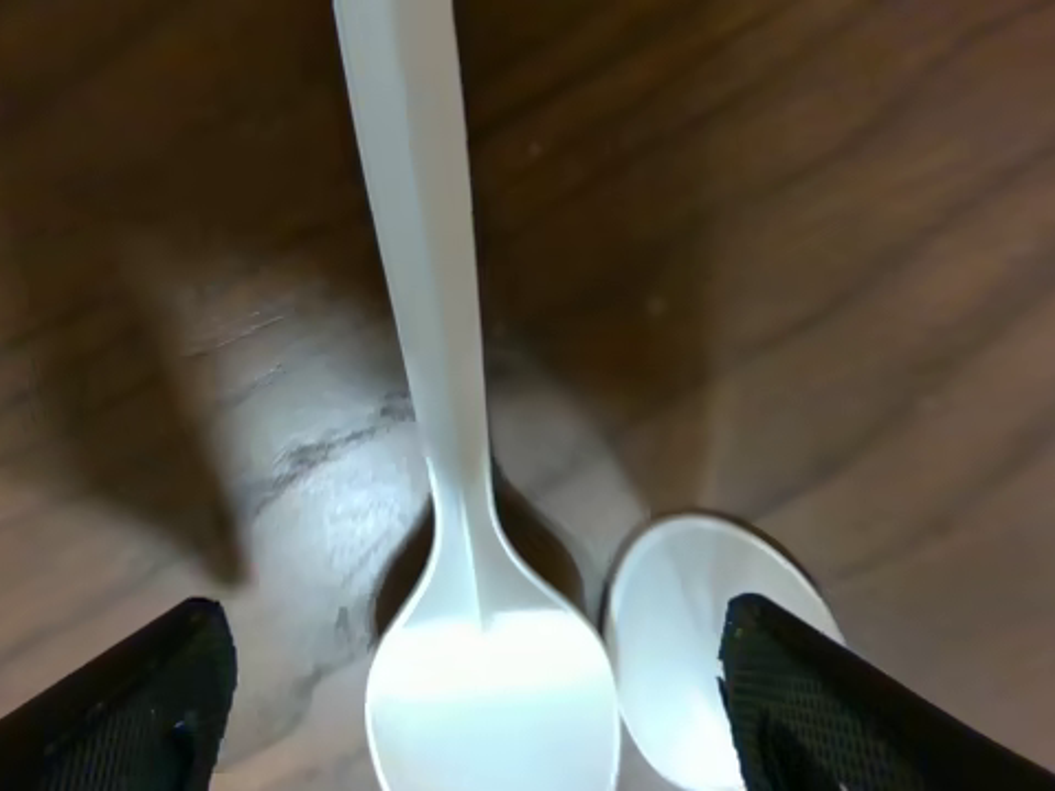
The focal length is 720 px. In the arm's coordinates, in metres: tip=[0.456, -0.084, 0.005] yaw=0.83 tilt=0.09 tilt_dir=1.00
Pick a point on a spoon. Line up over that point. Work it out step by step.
Spoon: at (493, 691)
Where the gripper would land: (456, 598)
Gap right in the image ≈ 0.006 m
Gap up in the image ≈ -0.018 m
Image right, in the arm's axes = (cos(yaw), sin(yaw)) = (cos(0.83), sin(0.83)) = (0.675, 0.738)
Image up, in the arm's axes = (-sin(yaw), cos(yaw)) = (-0.738, 0.675)
Move = gap right · image right + gap up · image up = 0.006 · (0.675, 0.738) + (-0.018) · (-0.738, 0.675) = (0.017, -0.008) m
Goal = tip + move = (0.456, -0.084) + (0.017, -0.008) = (0.473, -0.092) m
Distance to move = √(0.017² + (-0.008)²) = 0.019 m
Lined up to begin with (within 0.02 m)? 0.019 < 0.02, so yes
